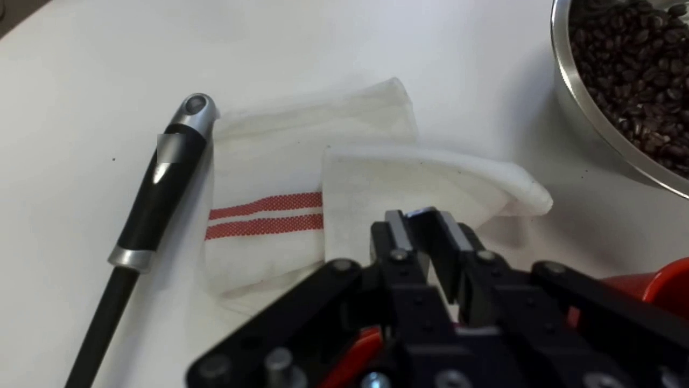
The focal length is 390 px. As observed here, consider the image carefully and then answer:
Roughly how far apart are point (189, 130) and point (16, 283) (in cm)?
15.1

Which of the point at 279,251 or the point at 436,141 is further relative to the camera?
the point at 436,141

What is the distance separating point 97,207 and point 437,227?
238 mm

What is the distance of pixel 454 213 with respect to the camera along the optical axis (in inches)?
9.44

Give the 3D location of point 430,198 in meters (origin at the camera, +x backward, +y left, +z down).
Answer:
(-0.235, -0.052, 0.002)

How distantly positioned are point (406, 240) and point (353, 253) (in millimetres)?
87

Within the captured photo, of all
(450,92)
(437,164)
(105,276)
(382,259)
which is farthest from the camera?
(450,92)

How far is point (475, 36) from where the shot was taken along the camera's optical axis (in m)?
0.314

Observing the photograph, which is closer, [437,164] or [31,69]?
[437,164]

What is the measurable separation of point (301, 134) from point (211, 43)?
4.62 inches

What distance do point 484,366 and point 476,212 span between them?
0.178 m

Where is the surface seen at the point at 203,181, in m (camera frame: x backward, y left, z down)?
(-0.279, 0.099, -0.009)

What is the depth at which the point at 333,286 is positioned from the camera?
109mm

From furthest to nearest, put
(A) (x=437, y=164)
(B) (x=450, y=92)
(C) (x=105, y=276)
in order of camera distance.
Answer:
(B) (x=450, y=92) > (C) (x=105, y=276) > (A) (x=437, y=164)

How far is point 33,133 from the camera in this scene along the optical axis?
288mm

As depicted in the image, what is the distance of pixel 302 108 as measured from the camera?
0.884 feet

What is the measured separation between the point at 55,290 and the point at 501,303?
280 mm

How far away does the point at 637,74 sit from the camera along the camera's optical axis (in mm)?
299

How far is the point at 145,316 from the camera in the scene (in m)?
0.255

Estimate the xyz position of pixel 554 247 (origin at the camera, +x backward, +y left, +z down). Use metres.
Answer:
(-0.270, -0.144, 0.037)

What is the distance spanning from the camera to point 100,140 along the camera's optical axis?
287 mm

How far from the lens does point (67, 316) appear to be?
255 mm

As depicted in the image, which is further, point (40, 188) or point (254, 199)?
point (40, 188)
